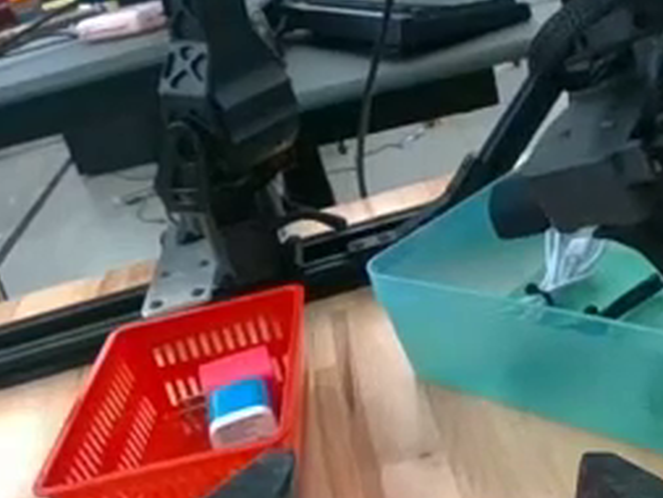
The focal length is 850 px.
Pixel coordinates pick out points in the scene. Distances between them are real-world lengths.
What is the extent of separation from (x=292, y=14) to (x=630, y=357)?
77.7 centimetres

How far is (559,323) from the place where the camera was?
0.355m

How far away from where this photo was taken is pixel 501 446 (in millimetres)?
380

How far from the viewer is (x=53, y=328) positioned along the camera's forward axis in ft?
2.054

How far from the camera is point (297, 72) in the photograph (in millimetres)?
931

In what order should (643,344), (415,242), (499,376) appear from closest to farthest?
(643,344) < (499,376) < (415,242)

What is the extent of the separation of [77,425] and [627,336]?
0.251 metres

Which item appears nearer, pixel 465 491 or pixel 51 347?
pixel 465 491

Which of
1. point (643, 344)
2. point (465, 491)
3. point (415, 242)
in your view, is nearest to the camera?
point (643, 344)

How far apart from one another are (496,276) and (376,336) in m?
0.080

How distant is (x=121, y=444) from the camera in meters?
0.428

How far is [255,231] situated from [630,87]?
0.969 feet

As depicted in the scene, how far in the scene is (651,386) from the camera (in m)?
0.334

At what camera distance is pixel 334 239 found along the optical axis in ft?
2.017

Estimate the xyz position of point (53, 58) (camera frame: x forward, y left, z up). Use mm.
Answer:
(1006, 315, 213)

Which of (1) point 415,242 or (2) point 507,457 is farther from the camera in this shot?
(1) point 415,242

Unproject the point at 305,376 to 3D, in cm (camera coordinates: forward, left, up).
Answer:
(45.5, 1.4, -6.9)

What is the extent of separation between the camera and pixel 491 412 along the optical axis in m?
0.407

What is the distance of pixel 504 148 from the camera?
0.552 meters

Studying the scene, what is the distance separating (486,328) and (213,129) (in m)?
0.224

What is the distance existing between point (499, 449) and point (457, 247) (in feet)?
0.460

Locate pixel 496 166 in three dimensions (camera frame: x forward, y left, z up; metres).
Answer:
(0.552, -0.107, 0.052)
